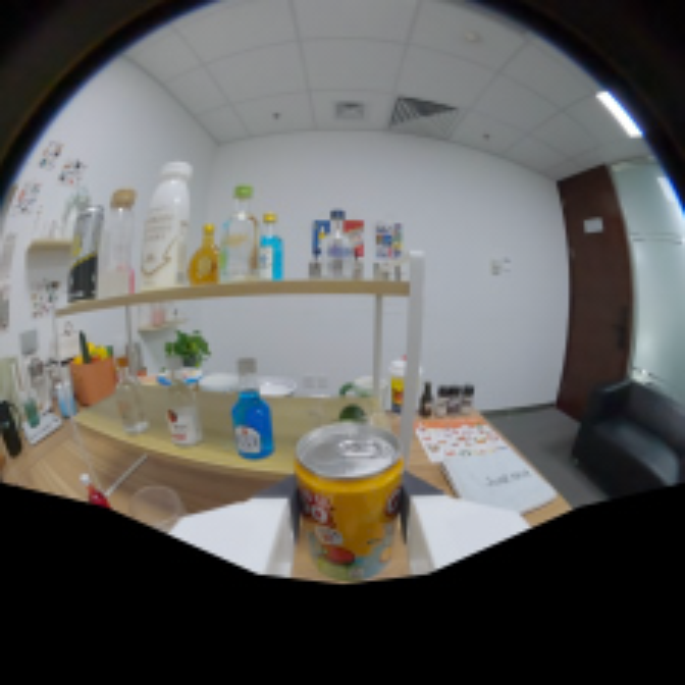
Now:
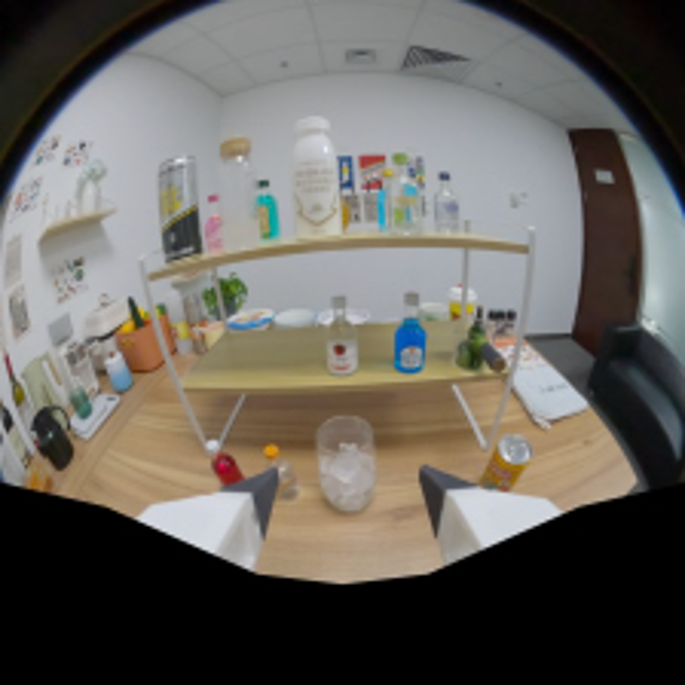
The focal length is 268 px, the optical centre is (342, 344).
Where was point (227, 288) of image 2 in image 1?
[189, 345]
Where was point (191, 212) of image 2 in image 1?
[89, 258]
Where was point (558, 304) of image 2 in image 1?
[541, 373]
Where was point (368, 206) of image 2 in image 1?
hidden
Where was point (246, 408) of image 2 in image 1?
[147, 462]
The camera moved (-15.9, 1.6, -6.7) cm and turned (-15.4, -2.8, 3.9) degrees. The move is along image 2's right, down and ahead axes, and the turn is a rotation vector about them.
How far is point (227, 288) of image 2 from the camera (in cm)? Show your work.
Match in image 1: (189, 345)
Lens distortion: too large to triangulate
Depth ≈ 142.7 cm
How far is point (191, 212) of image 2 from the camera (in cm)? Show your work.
Match in image 1: (89, 258)
Lens distortion: too large to triangulate
Depth ≈ 25.8 cm
